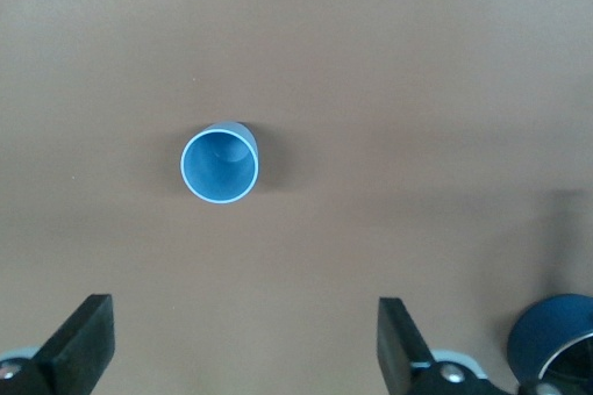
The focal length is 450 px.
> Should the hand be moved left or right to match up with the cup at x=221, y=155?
left
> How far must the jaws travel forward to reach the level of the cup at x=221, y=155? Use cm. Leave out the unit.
40
